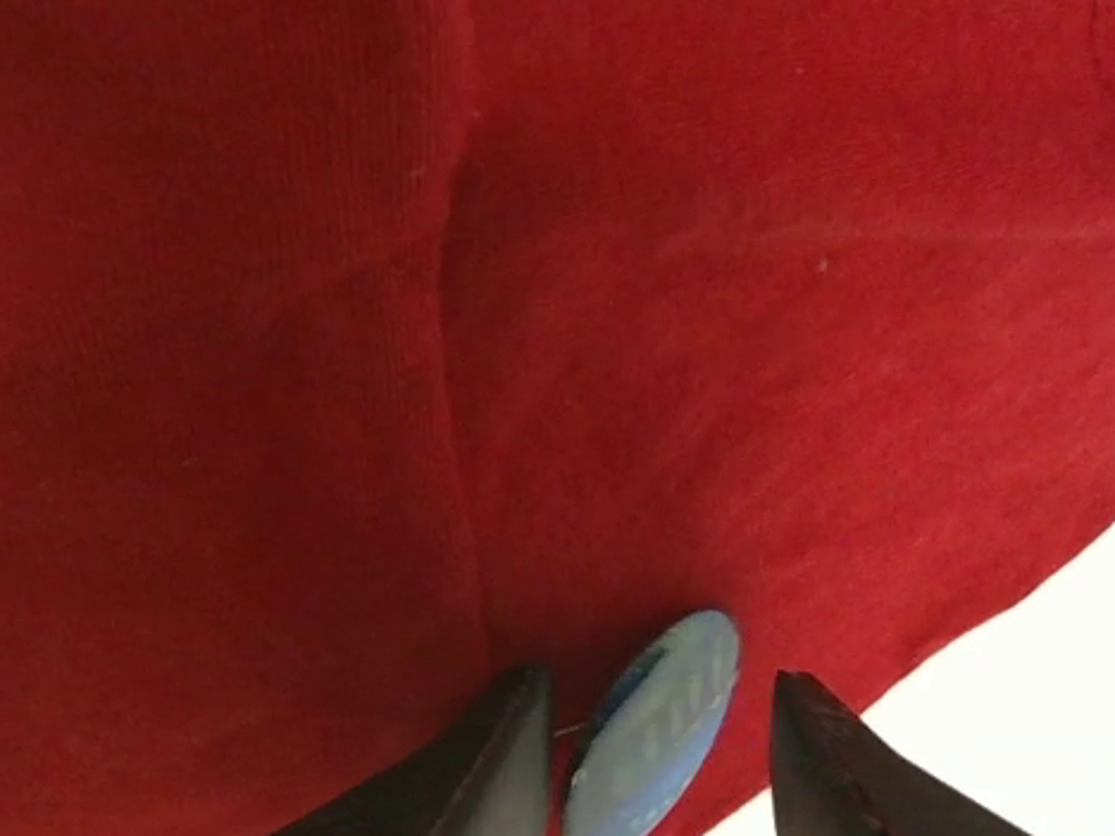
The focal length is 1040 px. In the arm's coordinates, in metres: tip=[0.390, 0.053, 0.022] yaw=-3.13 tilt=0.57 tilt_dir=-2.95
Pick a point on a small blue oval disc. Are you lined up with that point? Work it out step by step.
Small blue oval disc: at (665, 701)
Where the gripper would land: (655, 678)
Error right in the picture: about 0.000 m
Error up in the picture: about -0.001 m
Picture right, in the arm's axes = (cos(yaw), sin(yaw)) = (cos(-3.13), sin(-3.13)) = (-1.000, -0.012)
Picture up, in the arm's axes = (-sin(yaw), cos(yaw)) = (0.012, -1.000)
Move = error right * picture right + error up * picture up = 0.000 * (-1.000, -0.012) + (-0.001) * (0.012, -1.000) = (0.000, 0.001) m
Target = tip + move = (0.390, 0.053) + (0.000, 0.001) = (0.390, 0.054) m
Distance to move = sqrt(0.000^2 + 0.001^2) = 0.001 m
Lined up (within 0.02 m)? 0.001 < 0.02, so yes
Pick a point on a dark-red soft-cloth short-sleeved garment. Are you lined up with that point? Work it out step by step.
Dark-red soft-cloth short-sleeved garment: at (308, 344)
Where the gripper would land: (655, 678)
Error right in the picture: about -0.033 m
Error up in the picture: about 0.064 m
Picture right, in the arm's axes = (cos(yaw), sin(yaw)) = (cos(-3.13), sin(-3.13)) = (-1.000, -0.012)
Picture up, in the arm's axes = (-sin(yaw), cos(yaw)) = (0.012, -1.000)
Move = error right * picture right + error up * picture up = -0.033 * (-1.000, -0.012) + 0.064 * (0.012, -1.000) = (0.034, -0.064) m
Target = tip + move = (0.390, 0.053) + (0.034, -0.064) = (0.424, -0.011) m
Distance to move = sqrt(0.034^2 + (-0.064)^2) = 0.072 m
Lined up (within 0.02 m)? 0.072 >= 0.02, so no
